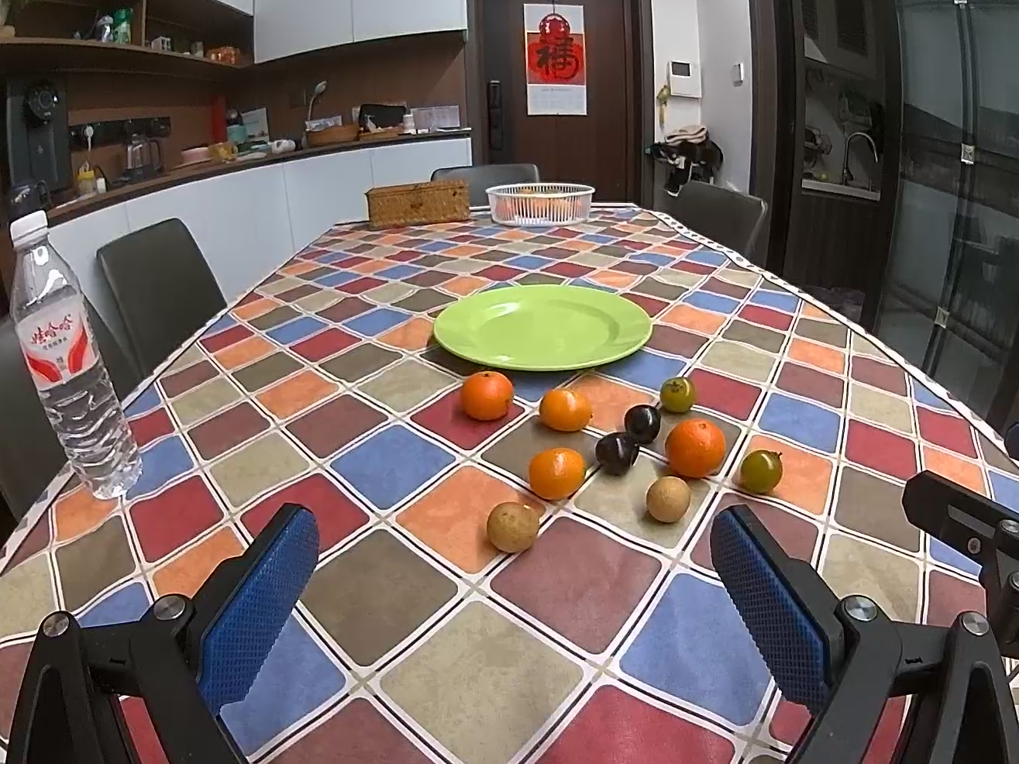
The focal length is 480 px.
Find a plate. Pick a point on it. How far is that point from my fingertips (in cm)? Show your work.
Where the fingertips would meet: at (514, 496), depth ≈ 13.1 cm
Plate: at (544, 327), depth ≈ 50.2 cm
Ahead = object depth - fingertip depth = 50.2 - 13.1 = 37.1 cm
Right of the fingertips ≈ 3.1 cm
Down from the fingertips ≈ -8.3 cm
Straight-line distance = √(ahead² + right² + down²) = √(37.1² + 3.1² + (-8.3)²) = 38.1 cm
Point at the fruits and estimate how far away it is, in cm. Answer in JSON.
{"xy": [617, 451], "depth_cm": 29.0}
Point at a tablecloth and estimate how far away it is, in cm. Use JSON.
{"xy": [443, 668], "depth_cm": 18.1}
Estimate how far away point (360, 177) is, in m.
1.971
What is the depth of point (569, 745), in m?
0.147
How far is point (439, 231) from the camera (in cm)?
103.0
